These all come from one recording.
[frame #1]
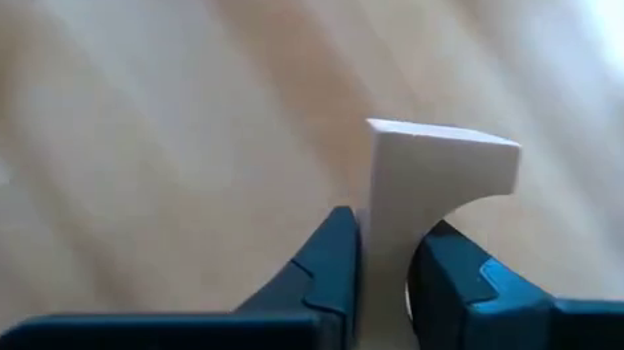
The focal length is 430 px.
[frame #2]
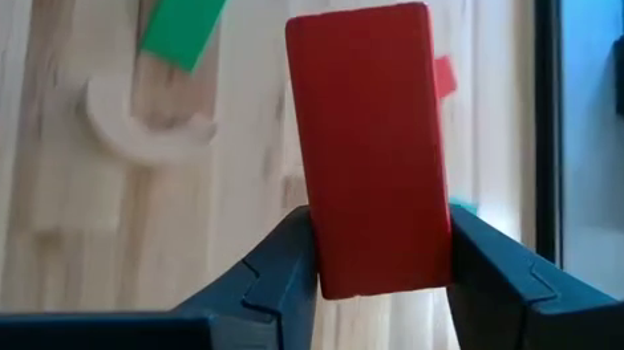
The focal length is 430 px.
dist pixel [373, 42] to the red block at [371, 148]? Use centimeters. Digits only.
2.1
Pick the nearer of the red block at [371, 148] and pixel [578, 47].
red block at [371, 148]
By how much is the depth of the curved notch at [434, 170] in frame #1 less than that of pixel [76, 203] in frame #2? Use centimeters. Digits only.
12.4
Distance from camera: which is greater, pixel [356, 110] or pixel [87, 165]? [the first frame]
pixel [356, 110]
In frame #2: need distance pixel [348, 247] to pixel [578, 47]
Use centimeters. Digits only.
266.5
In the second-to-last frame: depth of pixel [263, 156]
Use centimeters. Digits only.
17.0
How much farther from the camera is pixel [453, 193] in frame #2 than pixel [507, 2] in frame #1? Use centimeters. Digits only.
15.0
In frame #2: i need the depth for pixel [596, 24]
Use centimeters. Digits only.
234.8
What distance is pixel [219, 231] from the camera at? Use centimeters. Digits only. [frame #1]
16.4
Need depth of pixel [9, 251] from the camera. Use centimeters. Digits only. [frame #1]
14.9
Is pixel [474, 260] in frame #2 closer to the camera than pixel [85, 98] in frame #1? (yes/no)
yes
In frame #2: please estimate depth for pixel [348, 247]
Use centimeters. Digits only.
9.1
